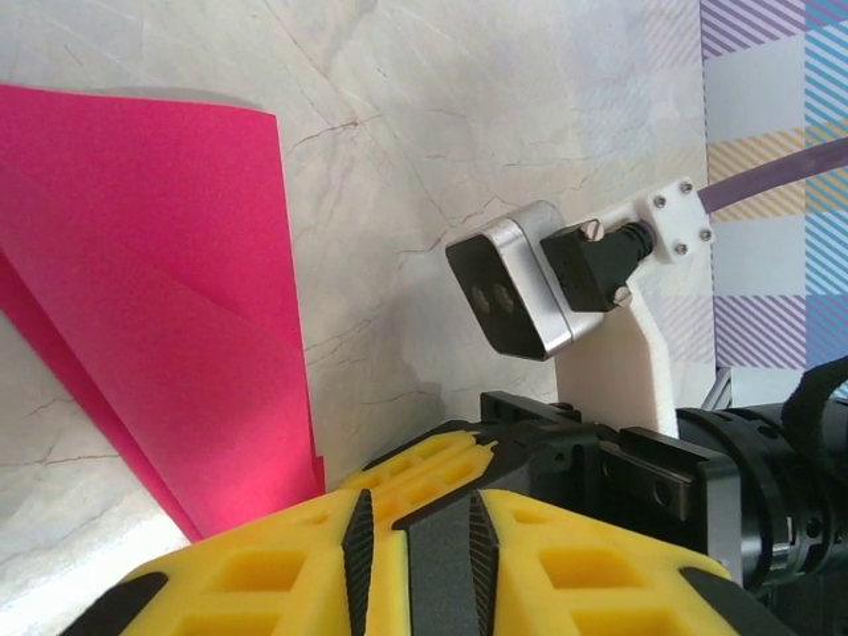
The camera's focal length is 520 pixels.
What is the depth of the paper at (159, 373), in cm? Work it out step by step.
Real size: about 9.9 cm
Opposite edges: (123, 98), (179, 524)
Apparent size = sqrt((179 - 123)^2 + (524 - 98)^2) = 430 px
Distance = focal length * real size / apparent size = 520 * 9.9 / 430 = 12.0 cm
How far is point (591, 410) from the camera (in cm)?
16.7
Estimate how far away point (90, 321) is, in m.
0.108
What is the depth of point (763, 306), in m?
0.572
